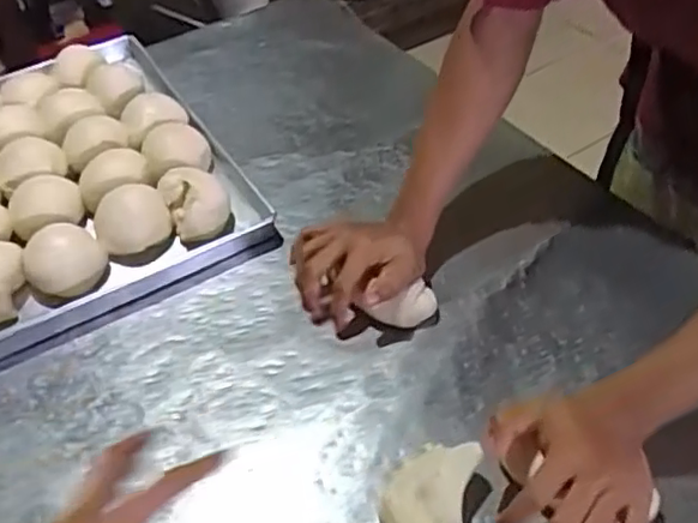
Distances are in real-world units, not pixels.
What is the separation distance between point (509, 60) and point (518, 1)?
0.181ft

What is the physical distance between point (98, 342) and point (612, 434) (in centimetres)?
46.8

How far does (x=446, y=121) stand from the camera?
72.8cm

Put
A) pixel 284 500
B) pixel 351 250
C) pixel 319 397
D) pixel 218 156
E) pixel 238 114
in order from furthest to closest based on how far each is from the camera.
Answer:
pixel 238 114 > pixel 218 156 > pixel 351 250 > pixel 319 397 > pixel 284 500

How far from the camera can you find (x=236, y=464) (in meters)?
0.596

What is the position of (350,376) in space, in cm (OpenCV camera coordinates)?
(0.2, 10.4, 65.3)

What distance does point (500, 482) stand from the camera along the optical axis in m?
0.576

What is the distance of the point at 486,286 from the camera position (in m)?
0.717

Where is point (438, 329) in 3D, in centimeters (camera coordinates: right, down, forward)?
(8.5, 6.5, 68.9)

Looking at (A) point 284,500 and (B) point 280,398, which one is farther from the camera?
(B) point 280,398

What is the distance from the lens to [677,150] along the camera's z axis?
3.019 ft

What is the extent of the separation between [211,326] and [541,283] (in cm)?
33.0

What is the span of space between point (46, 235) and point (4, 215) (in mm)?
84

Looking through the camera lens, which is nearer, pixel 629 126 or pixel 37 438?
pixel 37 438

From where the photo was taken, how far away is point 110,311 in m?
0.716

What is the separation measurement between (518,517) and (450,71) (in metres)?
0.426

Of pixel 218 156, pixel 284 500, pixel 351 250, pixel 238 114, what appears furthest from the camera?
pixel 238 114

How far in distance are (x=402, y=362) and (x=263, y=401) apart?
0.429 ft

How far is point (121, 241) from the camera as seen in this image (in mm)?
754

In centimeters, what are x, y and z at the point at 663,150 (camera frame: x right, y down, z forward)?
(40.5, -14.3, 92.7)

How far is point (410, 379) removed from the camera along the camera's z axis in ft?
2.126

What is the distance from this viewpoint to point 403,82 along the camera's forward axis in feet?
3.027
